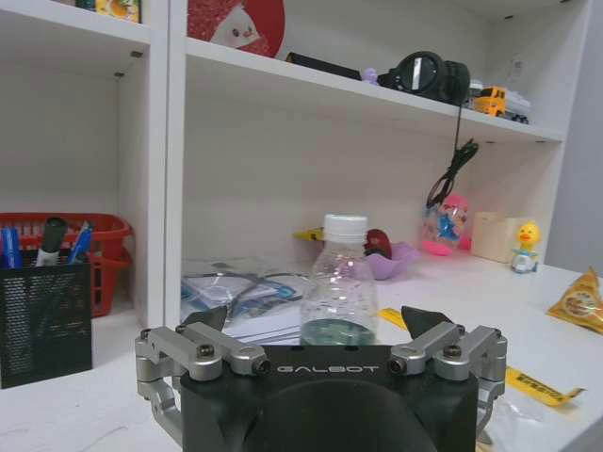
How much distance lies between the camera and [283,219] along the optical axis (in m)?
0.800

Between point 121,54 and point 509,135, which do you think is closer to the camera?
point 121,54

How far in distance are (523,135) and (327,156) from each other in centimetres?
47.0

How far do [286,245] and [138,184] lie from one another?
40.7 cm

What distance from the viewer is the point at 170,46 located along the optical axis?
0.395m

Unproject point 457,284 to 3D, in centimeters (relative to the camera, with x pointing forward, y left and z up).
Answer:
(75.2, -32.9, -11.4)

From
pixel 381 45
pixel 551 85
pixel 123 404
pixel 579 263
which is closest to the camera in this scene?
pixel 123 404

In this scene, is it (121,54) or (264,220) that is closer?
(121,54)

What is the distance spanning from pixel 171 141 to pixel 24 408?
283 mm

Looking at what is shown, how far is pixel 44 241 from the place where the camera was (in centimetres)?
32.3

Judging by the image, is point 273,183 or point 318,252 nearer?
point 273,183

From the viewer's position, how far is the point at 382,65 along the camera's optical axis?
0.872 meters

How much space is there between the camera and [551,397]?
361mm

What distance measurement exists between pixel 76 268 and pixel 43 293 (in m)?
0.033

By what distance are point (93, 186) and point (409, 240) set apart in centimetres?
78.9

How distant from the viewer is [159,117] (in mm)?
402

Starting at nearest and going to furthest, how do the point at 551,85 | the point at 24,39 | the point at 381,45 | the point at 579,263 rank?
1. the point at 24,39
2. the point at 381,45
3. the point at 551,85
4. the point at 579,263

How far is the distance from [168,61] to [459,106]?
1.714 ft

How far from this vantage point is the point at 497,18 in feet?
3.411

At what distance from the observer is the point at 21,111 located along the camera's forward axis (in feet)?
1.710

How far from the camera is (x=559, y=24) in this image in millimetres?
939

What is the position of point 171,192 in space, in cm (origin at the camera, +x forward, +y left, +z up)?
(42.3, 14.5, 4.2)

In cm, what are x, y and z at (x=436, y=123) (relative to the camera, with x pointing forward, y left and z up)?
(77.9, -29.7, 22.4)
